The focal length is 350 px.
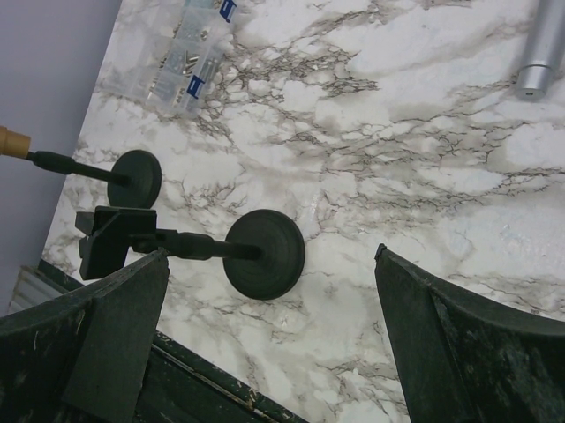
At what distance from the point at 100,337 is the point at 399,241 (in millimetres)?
313

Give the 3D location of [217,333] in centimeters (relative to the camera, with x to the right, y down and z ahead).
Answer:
(-8.6, 15.4, 44.2)

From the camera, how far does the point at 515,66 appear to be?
33.3 centimetres

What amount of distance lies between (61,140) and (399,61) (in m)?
0.639

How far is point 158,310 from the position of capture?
0.456 feet

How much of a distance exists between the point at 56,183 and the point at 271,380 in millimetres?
584

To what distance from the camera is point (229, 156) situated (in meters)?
0.479

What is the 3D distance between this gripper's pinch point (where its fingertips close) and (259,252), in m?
0.262

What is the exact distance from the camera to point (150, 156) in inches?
21.37

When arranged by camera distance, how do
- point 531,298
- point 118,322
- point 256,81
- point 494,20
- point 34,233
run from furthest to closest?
1. point 34,233
2. point 256,81
3. point 494,20
4. point 531,298
5. point 118,322

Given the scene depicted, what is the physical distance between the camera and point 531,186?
1.025ft

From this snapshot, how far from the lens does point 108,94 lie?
25.01 inches

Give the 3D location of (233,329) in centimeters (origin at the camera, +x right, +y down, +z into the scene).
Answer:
(-6.4, 14.5, 43.3)

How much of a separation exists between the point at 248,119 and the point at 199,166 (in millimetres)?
101

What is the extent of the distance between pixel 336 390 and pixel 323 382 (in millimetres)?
16

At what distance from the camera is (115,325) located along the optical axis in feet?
0.338

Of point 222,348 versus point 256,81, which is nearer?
point 222,348

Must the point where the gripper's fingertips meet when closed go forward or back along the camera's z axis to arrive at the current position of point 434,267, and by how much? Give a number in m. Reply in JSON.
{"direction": "forward", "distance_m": 0.189}

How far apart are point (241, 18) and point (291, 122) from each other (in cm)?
20.0

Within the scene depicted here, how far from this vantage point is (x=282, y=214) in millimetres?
417

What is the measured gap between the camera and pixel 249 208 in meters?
0.450

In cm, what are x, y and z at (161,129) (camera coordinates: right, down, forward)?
(-19.8, -13.4, 55.2)

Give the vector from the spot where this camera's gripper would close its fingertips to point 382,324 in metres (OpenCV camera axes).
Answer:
(0.106, 0.094, 0.203)

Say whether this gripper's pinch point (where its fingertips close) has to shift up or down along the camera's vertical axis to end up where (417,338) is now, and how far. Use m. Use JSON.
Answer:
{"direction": "down", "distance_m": 0.018}

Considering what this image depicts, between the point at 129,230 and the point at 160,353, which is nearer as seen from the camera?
the point at 129,230

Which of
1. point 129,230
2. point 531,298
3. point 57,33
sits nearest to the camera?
point 129,230

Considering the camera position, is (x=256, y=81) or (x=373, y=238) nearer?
(x=373, y=238)
